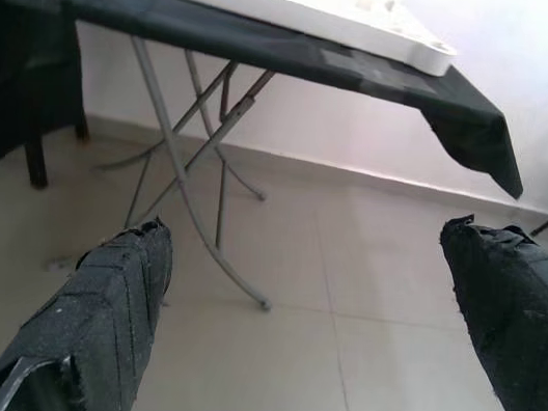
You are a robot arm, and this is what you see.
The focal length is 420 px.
In this image, the depth of the spot at 410,77 is roughly 56.9 centimetres.
Of the spot at 83,316 and the spot at 173,20, the camera is farther from the spot at 173,20.
Measured from the camera, the spot at 254,323 is 107.5 centimetres away.
The spot at 516,179 appears at a camera distance of 60.1 centimetres.
As the crow flies, the spot at 241,303 to the spot at 410,77 is 74.9 centimetres.
Seen from the camera, the spot at 241,303 lies further off than the spot at 257,24 by about 55.6 centimetres.
